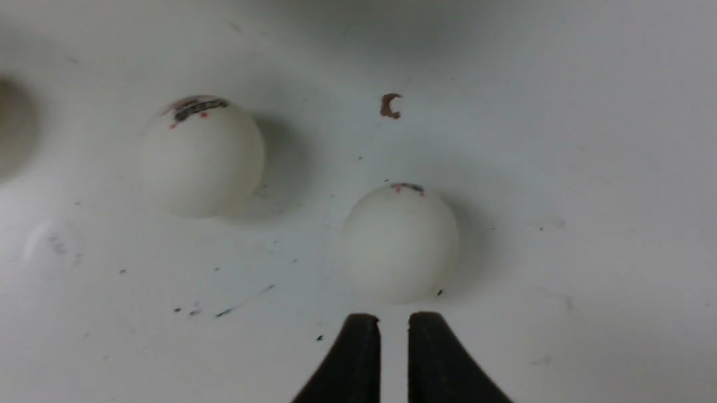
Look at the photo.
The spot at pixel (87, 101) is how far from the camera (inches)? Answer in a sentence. In this image, the depth of the spot at pixel (87, 101) is roughly 8.7 inches.
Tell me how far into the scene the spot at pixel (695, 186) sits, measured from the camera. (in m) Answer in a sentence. Measured from the camera, the spot at pixel (695, 186) is 0.238 meters away.
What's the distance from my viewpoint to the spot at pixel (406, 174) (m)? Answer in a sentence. The estimated depth of the spot at pixel (406, 174) from the camera is 0.229 meters.
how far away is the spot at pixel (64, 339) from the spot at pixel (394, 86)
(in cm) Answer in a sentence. The 3D distance between the spot at pixel (394, 86) and the spot at pixel (64, 339) comes to 14.8 centimeters.
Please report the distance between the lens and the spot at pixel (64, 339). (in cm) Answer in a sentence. The distance between the lens and the spot at pixel (64, 339) is 21.2 centimeters.
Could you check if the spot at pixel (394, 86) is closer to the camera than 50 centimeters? Yes
